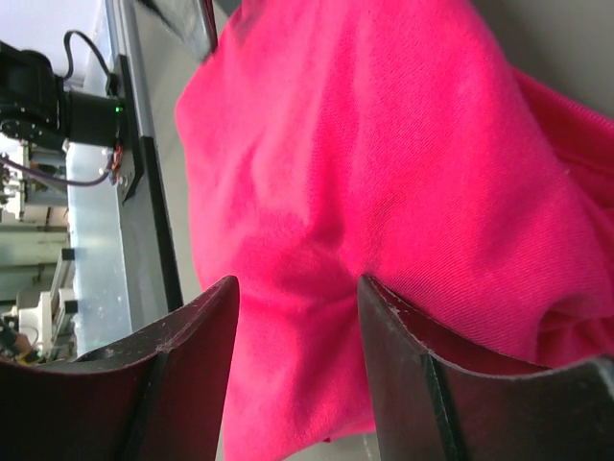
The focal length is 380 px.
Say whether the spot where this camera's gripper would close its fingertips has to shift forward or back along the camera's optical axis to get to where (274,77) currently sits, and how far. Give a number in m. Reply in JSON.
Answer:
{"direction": "forward", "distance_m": 0.022}

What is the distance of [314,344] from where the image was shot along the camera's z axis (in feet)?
0.473

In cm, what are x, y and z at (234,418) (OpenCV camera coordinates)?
(-3.2, 8.1, 16.4)

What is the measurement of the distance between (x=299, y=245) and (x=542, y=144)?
0.083 metres

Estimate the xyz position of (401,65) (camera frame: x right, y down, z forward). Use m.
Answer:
(0.029, -0.052, 0.115)

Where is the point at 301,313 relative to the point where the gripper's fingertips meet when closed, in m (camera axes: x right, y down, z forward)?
(0.002, 0.011, -0.002)

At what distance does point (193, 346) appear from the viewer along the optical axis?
0.086m

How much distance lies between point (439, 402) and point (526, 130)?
0.075m

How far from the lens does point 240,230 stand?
16.9 centimetres

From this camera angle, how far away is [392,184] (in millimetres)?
118

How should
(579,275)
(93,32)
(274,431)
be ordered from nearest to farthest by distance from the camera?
(579,275)
(274,431)
(93,32)

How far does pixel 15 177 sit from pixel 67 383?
3.334 metres

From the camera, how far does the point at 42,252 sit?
431.1 centimetres

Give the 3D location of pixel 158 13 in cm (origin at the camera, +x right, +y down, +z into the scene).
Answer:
(-6.9, -10.2, 17.3)

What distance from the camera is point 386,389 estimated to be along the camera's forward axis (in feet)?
0.331

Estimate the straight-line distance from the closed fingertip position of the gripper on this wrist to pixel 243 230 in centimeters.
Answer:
3.7

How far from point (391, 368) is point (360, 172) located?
6.3 centimetres

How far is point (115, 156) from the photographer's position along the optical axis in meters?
0.484

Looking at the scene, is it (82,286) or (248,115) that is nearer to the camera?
(248,115)

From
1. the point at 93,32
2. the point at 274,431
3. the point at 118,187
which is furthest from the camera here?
the point at 93,32

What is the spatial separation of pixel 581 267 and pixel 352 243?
67 millimetres

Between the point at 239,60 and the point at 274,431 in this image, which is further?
the point at 239,60

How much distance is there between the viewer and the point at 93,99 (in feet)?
1.468

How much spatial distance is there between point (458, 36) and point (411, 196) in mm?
47

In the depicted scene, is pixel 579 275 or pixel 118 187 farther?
pixel 118 187

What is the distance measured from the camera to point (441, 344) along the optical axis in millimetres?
82

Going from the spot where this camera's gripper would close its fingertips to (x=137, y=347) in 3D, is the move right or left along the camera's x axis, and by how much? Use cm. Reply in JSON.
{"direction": "left", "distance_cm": 3.2}
